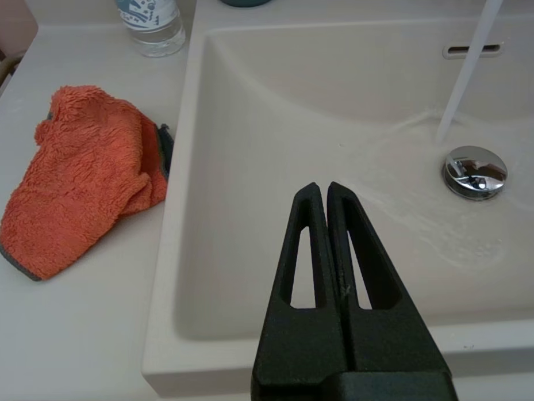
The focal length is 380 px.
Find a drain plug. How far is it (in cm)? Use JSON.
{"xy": [475, 171], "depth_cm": 42.1}
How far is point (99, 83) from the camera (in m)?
0.436
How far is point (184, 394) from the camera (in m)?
0.238
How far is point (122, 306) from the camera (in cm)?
28.8
